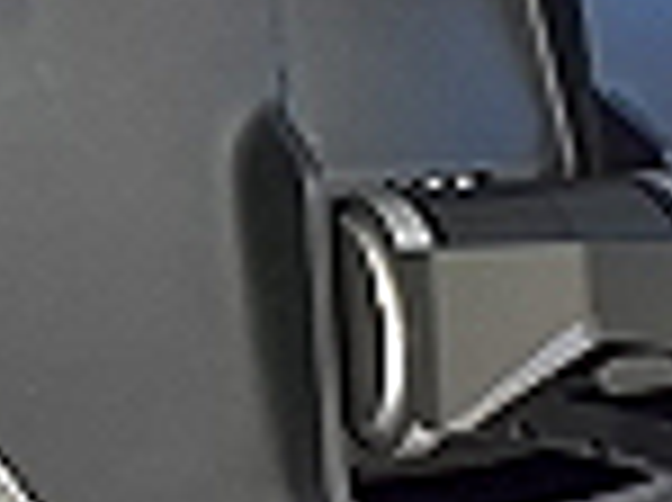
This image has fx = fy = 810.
**Could you work out the distance between the spot at (640,49) and the spot at (604,372) in centimetres? Format: JSON**
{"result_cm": 28.8}

**Could you work out the distance between the spot at (156,31) and the spot at (67,255) in centimetres? Format: JSON**
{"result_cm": 12.1}

**Could you work out the distance between the spot at (640,138) and the spot at (479,138) in centimetres? Format: JSON**
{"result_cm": 8.9}

**quick check: the spot at (479,138) or the spot at (604,372) closer to cam? Format: JSON**
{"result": "spot at (604,372)"}

**Note to self: check how much farther the spot at (640,49) is from the camera than the spot at (67,255). In centimetres, please. Format: JSON**
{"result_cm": 13.0}

**How far into the scene is the spot at (640,138), counting from the camera in centimetres? Format: JSON**
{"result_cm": 47.3}

**Depth to the spot at (156,31), please. In centimetres, please. Format: JSON**
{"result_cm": 40.5}

**Find the distance between the spot at (174,22) and the camera. In centimetres, please. Format: JSON**
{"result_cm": 40.8}

